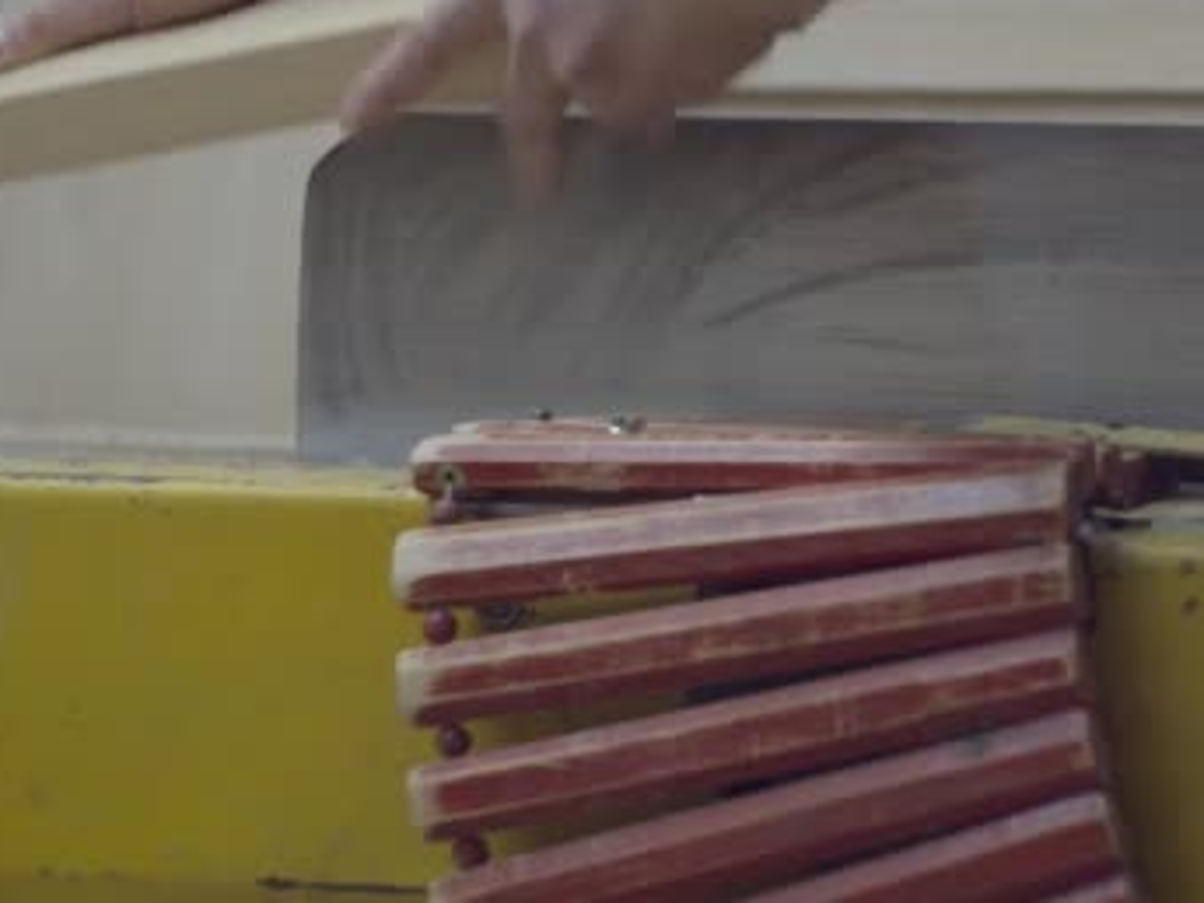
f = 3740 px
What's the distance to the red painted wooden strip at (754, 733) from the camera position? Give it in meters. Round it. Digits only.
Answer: 1.4
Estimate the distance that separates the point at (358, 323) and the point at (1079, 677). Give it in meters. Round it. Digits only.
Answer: 0.4
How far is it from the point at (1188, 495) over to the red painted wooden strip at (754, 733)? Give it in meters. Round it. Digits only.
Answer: 0.2
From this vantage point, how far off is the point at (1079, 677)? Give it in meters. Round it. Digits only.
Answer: 1.4
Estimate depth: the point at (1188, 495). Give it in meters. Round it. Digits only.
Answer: 1.5
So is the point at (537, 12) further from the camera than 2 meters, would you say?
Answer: no
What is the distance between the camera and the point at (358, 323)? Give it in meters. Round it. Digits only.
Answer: 1.6
